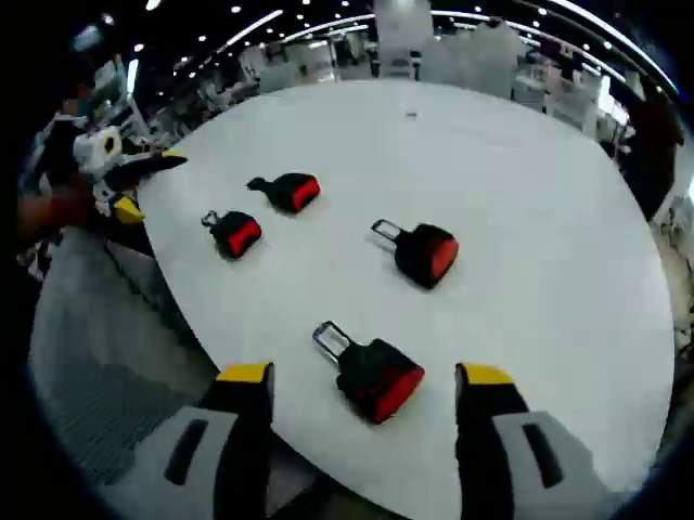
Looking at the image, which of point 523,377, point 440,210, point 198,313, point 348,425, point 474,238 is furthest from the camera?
point 440,210

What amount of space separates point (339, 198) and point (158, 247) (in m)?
0.414

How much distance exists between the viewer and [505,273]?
0.275m

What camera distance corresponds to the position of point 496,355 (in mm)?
211

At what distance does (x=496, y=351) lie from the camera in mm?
214

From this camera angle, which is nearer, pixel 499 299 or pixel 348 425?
pixel 348 425

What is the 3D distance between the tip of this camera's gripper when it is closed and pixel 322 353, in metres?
0.114

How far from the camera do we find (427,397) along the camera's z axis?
0.619ft

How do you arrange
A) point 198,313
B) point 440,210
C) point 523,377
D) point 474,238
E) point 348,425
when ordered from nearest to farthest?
1. point 348,425
2. point 523,377
3. point 198,313
4. point 474,238
5. point 440,210

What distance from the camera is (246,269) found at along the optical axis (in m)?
0.314

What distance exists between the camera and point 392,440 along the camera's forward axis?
0.502ft

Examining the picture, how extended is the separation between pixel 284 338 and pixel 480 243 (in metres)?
0.299

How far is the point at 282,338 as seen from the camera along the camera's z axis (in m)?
0.240

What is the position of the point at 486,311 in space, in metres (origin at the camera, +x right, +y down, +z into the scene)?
(0.162, 0.056, 0.247)

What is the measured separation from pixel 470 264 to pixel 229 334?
32.3 cm

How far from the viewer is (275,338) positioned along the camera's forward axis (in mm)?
239

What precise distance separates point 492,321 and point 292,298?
0.826 feet

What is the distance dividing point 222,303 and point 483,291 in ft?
1.140

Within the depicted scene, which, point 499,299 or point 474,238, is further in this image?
point 474,238

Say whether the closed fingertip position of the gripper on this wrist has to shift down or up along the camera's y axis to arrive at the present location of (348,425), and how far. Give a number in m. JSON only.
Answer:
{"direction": "down", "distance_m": 0.077}

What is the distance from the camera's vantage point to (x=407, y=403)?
0.184m

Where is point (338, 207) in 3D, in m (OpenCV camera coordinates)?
(-0.027, -0.098, 0.371)

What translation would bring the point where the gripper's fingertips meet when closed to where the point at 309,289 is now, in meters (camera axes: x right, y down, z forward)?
(-0.062, -0.032, 0.160)

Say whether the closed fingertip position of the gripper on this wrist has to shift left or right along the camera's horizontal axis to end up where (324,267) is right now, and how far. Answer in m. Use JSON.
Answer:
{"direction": "left", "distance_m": 0.045}

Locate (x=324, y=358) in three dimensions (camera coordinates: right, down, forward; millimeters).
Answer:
(-32, 96, 225)

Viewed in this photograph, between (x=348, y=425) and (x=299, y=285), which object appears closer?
(x=348, y=425)

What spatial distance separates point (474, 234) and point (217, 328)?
383 millimetres
